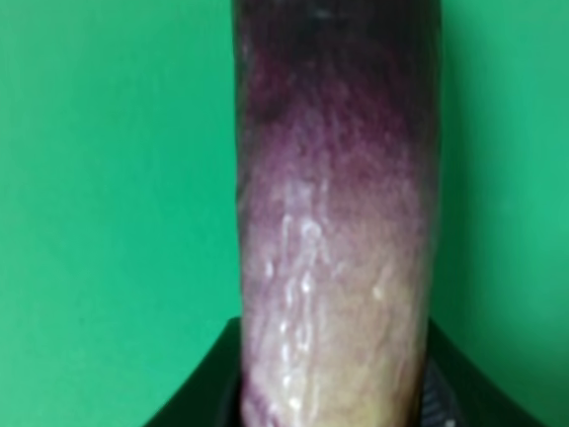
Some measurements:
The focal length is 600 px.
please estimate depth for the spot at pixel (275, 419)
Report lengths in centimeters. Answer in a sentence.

The spot at pixel (275, 419) appears at a camera distance of 8.0 centimeters.

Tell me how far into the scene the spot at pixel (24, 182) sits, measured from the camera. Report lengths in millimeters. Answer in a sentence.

Relative to the camera, the spot at pixel (24, 182) sits at a depth of 189 millimeters.

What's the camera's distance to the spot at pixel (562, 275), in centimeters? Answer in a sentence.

The camera sees the spot at pixel (562, 275) at a depth of 18.4 centimeters.

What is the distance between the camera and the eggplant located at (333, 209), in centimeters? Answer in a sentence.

The eggplant located at (333, 209) has a depth from the camera of 7.8 centimeters.

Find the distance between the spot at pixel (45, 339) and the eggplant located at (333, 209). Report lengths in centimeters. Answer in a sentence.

The spot at pixel (45, 339) and the eggplant located at (333, 209) are 13.8 centimeters apart.

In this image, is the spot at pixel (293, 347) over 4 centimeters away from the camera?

Yes

